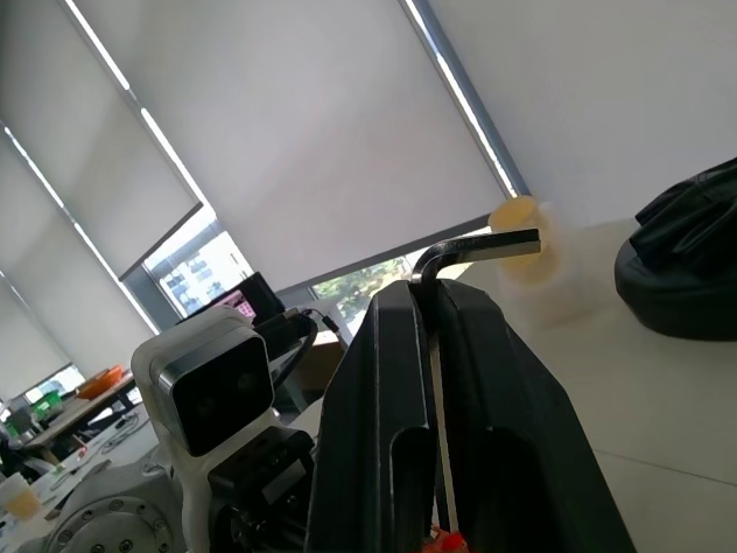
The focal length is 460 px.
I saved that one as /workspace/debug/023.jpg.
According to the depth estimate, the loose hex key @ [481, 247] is 9.8 centimetres from the camera.
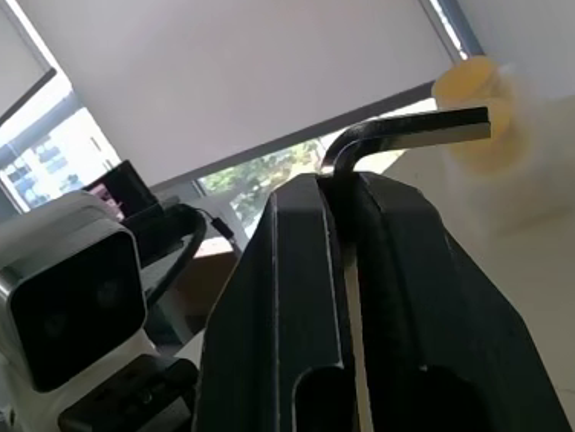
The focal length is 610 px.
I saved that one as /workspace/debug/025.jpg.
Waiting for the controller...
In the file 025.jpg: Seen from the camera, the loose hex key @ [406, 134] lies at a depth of 9.9 centimetres.
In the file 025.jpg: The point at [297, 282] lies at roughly 6.8 centimetres from the camera.
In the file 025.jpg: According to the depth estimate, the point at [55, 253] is 16.8 centimetres from the camera.
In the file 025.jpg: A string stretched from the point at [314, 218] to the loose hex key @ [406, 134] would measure 2.9 centimetres.
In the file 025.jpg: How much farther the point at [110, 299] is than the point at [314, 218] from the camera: 10.9 centimetres.
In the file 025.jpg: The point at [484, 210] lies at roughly 53.9 centimetres from the camera.
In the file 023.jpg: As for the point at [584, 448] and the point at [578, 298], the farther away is the point at [578, 298].
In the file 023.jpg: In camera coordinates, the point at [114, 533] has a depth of 20.8 centimetres.
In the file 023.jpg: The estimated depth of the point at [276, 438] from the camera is 19.5 centimetres.
